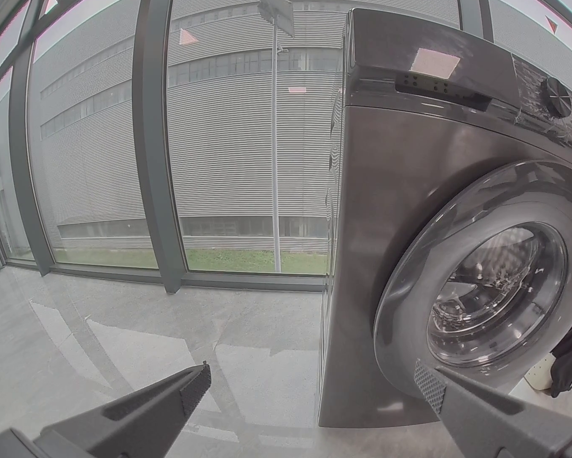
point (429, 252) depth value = 21.9 cm
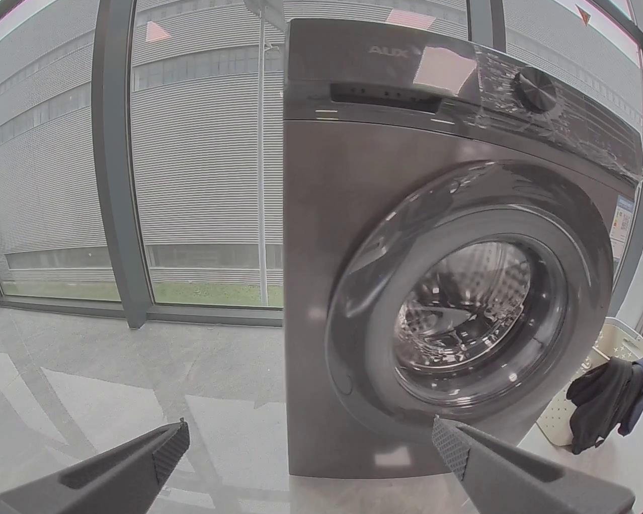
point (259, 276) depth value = 114.3 cm
